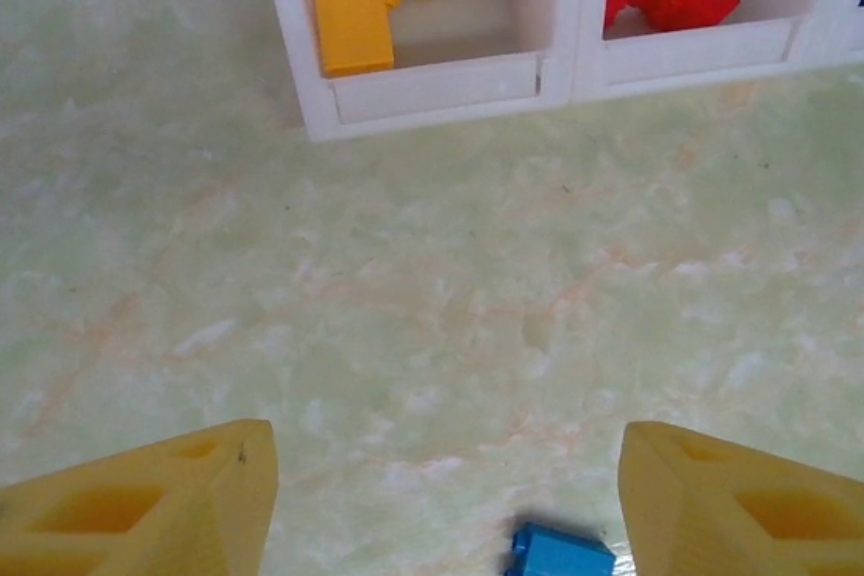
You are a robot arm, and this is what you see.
**Does the orange-yellow plastic brick near (352, 14) have to be shifted right or left in the frame to come in line with the gripper?**
right

**Determine if the blue lego near (556, 564) sits right or left of the orange-yellow plastic brick near (352, 14) in the picture.**
right

**Answer up or down. In the frame, which way is the orange-yellow plastic brick near (352, 14) from the blue lego near (556, 564)?**
up

**Does a 110 millimeters forward stroke of the gripper leave the fingertips short of the orange-yellow plastic brick near (352, 14)? Return a boolean.**
True

